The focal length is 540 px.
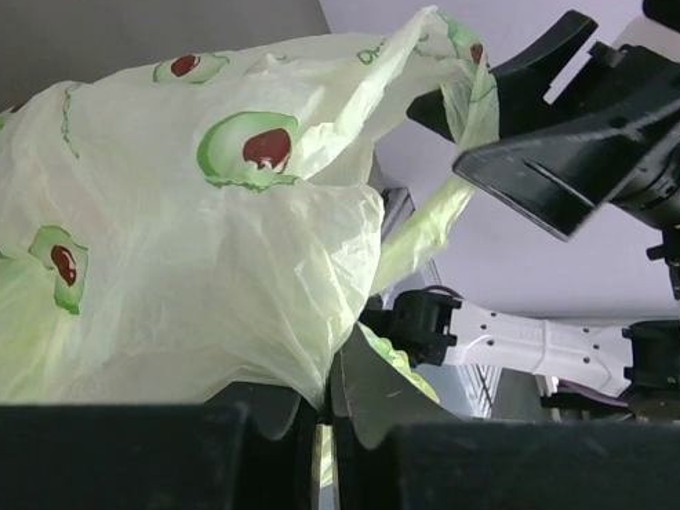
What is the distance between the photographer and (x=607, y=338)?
596mm

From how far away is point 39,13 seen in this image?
385mm

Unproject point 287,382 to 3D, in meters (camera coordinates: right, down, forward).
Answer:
(-0.009, 0.022, 0.093)

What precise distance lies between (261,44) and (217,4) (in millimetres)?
74

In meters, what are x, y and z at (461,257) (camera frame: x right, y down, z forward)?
(0.214, 0.003, 0.964)

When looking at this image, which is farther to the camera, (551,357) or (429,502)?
(551,357)

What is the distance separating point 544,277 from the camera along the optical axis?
929 mm

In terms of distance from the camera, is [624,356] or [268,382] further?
[624,356]

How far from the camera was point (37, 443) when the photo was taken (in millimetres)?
33

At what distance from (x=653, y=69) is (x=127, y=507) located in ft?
1.078

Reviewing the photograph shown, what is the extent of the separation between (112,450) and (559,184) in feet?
0.927

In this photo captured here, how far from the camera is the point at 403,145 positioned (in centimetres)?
87.7

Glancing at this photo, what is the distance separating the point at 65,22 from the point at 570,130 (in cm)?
37.2

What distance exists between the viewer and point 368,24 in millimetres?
778

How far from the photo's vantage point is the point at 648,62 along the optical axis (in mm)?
288

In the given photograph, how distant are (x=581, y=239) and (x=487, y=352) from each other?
356mm

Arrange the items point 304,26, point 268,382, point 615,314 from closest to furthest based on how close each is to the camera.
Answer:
point 268,382 < point 304,26 < point 615,314

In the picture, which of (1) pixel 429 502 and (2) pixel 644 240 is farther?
(2) pixel 644 240

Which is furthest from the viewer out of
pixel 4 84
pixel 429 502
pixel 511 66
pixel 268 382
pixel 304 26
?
pixel 304 26

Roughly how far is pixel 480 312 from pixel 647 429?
611 mm

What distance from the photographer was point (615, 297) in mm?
902

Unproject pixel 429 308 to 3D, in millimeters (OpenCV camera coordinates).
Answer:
(103, 61, 630)

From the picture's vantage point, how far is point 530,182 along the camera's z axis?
0.277 metres
